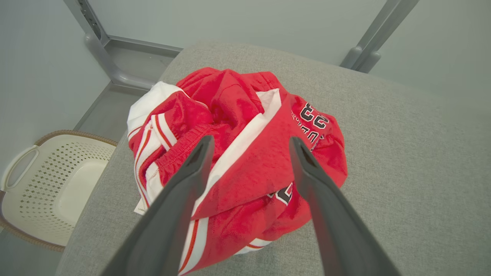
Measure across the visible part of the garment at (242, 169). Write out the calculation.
Real size ≈ 23.3 cm
Endpoints: (208, 67), (268, 244)
Size in pixels = √((268 - 208)² + (244 - 67)²) = 187 px
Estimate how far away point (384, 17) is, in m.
0.53
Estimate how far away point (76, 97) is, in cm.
53.3
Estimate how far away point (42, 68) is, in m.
0.42
